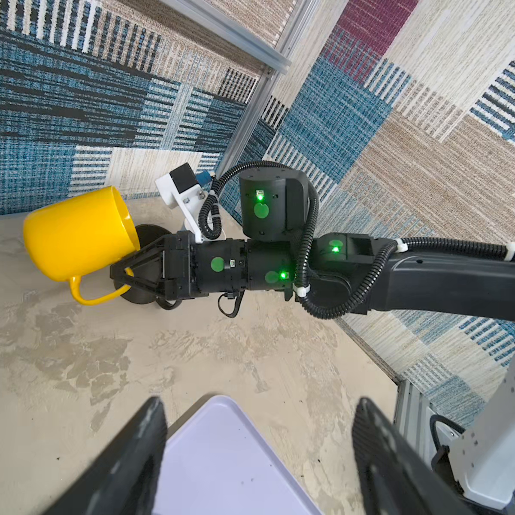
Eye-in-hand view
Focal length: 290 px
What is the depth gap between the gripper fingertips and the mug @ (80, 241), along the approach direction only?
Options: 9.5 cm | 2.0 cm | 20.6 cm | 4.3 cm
20.6 cm
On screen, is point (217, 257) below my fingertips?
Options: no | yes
no
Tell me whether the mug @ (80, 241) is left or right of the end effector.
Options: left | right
left
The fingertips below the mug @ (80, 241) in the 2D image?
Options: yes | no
yes
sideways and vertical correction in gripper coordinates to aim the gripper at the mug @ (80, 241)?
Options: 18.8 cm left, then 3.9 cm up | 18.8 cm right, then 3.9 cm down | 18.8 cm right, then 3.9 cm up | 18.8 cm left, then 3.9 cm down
18.8 cm left, then 3.9 cm down
